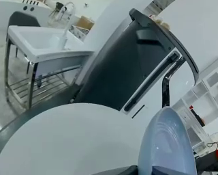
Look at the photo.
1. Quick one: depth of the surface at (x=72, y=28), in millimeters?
It's 1489 millimeters away.
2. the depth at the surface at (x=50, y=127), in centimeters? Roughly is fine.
Estimated at 20 centimeters.
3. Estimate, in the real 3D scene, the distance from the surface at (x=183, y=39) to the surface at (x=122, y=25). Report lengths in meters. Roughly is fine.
Close to 1.26 meters.
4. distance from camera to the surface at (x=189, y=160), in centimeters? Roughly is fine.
Estimated at 13 centimeters.
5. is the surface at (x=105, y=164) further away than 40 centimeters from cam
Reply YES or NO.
NO
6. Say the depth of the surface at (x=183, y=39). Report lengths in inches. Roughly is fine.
59 inches or so.
